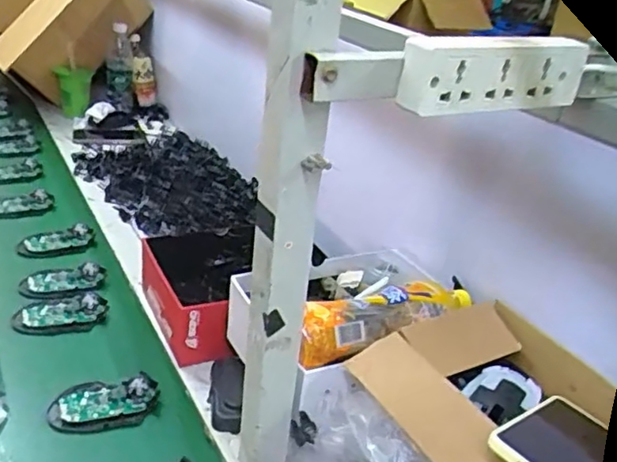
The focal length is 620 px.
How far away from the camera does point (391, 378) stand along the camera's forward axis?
0.570 meters

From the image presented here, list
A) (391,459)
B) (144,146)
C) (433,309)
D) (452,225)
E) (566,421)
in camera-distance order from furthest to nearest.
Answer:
(144,146) > (452,225) > (433,309) > (566,421) > (391,459)

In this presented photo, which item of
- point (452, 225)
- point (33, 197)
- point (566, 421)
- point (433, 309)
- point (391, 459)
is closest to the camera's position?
point (391, 459)

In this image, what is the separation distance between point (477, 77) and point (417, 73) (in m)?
0.045

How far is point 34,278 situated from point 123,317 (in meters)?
0.152

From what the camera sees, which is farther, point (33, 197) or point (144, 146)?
point (144, 146)

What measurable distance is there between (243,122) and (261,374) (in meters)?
0.784

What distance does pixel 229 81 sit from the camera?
1236 millimetres

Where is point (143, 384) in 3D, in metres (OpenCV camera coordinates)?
(-0.189, 0.177, 0.709)

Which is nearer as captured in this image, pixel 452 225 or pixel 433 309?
pixel 433 309

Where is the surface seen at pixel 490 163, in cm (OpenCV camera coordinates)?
(20.1, -7.5, 68.2)

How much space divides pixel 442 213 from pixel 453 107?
35.1 centimetres

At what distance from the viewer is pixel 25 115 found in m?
1.416

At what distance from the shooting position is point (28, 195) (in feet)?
3.566

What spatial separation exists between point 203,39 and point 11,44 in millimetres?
612

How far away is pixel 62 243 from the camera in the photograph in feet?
3.207

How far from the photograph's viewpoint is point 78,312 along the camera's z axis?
82.8 centimetres

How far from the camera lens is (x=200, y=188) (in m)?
1.151

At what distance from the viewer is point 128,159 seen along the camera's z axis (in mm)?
1247

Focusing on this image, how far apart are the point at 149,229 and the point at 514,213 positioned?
2.055ft

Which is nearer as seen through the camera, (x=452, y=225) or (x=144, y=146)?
(x=452, y=225)

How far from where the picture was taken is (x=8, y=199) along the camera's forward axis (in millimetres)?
1069

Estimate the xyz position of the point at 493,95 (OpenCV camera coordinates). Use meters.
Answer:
(0.139, -0.102, 0.462)
